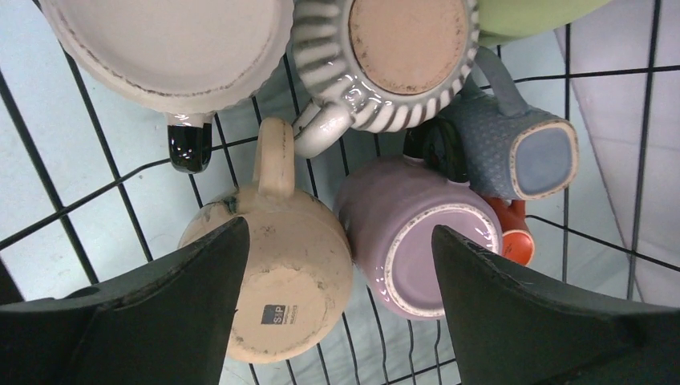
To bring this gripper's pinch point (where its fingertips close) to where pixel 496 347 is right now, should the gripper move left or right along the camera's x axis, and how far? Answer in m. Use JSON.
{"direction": "right", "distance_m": 0.041}

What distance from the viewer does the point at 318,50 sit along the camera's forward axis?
6.52 inches

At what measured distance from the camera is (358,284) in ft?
0.976

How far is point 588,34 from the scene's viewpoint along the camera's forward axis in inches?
10.78

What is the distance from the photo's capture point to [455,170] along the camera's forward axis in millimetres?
195

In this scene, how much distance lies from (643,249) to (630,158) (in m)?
0.124

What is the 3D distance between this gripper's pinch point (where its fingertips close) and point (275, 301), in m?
0.049

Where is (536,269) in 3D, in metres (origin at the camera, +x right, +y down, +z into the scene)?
(0.204, 0.079, 0.358)

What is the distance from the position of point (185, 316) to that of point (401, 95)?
0.439ft

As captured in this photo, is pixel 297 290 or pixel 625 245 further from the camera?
pixel 625 245

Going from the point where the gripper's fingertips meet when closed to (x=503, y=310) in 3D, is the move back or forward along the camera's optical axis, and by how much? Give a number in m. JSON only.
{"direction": "back", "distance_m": 0.066}

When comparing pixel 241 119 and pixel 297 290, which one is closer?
pixel 297 290

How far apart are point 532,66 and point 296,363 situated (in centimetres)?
33.3

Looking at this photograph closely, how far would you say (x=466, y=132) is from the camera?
21.1 cm

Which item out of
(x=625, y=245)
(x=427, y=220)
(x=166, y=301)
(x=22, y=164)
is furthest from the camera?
(x=625, y=245)

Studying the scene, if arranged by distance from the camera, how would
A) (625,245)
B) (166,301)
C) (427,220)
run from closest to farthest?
(166,301)
(427,220)
(625,245)

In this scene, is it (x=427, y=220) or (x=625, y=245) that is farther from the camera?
(x=625, y=245)

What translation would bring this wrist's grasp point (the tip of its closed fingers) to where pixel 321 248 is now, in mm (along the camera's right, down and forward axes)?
(-9, 10, 26)

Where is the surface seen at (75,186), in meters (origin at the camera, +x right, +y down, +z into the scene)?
(-0.182, -0.005, 0.234)

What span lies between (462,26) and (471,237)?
11.0 centimetres

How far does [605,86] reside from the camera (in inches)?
11.46

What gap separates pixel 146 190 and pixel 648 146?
40.3 centimetres

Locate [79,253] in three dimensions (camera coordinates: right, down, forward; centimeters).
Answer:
(-18.3, 4.2, 23.8)

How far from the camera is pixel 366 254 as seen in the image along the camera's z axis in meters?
0.189

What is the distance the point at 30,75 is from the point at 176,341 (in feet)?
0.736

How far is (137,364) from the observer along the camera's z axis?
72 millimetres

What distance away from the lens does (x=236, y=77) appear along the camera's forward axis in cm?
13.0
